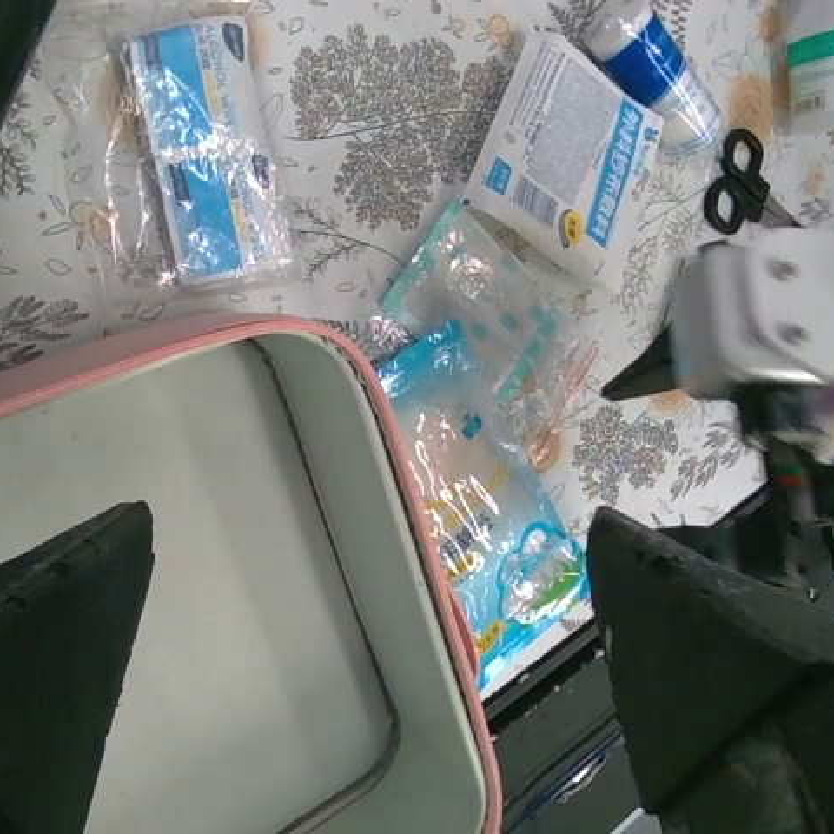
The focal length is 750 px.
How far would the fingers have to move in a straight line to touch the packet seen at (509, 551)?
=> about 24.9 cm
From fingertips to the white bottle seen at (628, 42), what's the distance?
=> about 33.0 cm
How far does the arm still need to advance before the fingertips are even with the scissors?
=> about 32.6 cm
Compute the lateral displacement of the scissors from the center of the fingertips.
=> 22.8 cm to the right
